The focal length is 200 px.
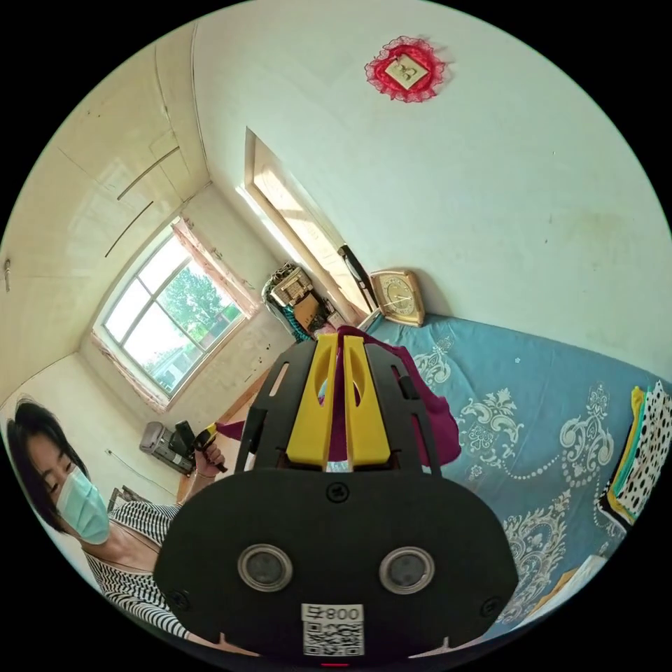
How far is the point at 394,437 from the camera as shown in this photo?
64 millimetres

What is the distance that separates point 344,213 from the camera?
3.215 feet

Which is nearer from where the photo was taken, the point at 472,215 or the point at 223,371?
the point at 472,215

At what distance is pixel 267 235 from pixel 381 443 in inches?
114.42

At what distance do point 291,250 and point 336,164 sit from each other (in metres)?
1.491

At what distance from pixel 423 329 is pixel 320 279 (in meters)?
1.472

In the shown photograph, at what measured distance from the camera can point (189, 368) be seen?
282.3 centimetres

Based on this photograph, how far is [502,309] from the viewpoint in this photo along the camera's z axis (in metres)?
0.631

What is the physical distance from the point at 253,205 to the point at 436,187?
2.109 meters

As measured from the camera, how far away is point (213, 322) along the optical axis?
2848mm

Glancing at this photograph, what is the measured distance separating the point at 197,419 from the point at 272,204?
11.590 ft

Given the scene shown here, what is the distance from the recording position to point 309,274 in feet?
7.509

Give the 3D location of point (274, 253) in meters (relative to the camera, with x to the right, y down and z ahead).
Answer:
(-0.976, -1.329, 2.743)

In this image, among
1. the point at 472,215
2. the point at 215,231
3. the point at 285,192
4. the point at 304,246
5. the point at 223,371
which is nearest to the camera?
the point at 472,215

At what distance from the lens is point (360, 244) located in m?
1.110

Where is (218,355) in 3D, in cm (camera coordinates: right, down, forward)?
(-193.1, 23.2, 279.5)

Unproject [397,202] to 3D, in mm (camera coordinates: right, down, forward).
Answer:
(245, -568, 670)

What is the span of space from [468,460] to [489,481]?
100 millimetres

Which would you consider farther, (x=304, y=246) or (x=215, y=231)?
(x=215, y=231)

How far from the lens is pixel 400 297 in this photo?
1.058 m

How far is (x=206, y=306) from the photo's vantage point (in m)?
2.743

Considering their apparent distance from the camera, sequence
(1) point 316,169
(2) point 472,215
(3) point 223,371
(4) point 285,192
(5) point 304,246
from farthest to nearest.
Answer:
(3) point 223,371 > (5) point 304,246 > (4) point 285,192 > (1) point 316,169 > (2) point 472,215

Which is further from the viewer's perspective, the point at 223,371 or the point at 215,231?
the point at 223,371
